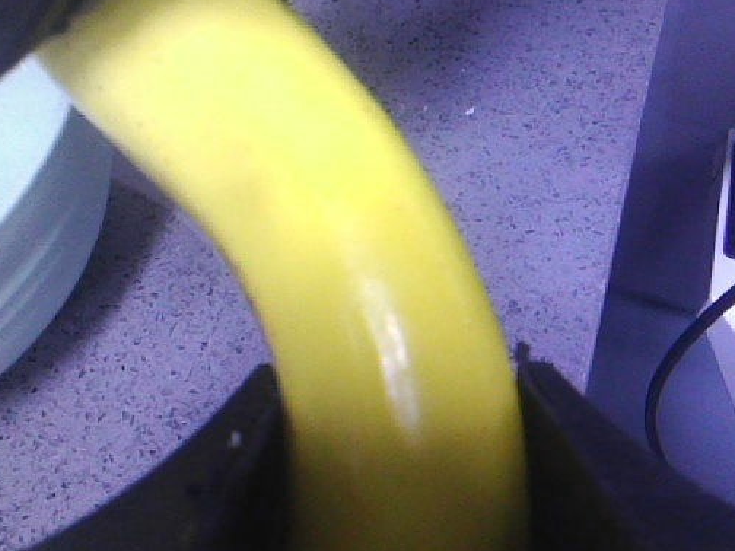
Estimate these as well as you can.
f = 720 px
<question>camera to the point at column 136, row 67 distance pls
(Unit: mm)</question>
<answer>Close to 96 mm.</answer>
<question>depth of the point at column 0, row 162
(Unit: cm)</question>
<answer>Close to 28.2 cm.</answer>
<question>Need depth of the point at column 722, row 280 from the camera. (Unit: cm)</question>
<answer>The point at column 722, row 280 sits about 37.7 cm away.</answer>
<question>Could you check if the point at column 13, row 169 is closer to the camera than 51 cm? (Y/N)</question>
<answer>Y</answer>
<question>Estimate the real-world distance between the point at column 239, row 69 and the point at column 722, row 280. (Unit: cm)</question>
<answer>I'd say 35.1 cm.</answer>
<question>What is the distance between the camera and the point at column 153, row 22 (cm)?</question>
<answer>Approximately 9.5 cm.</answer>
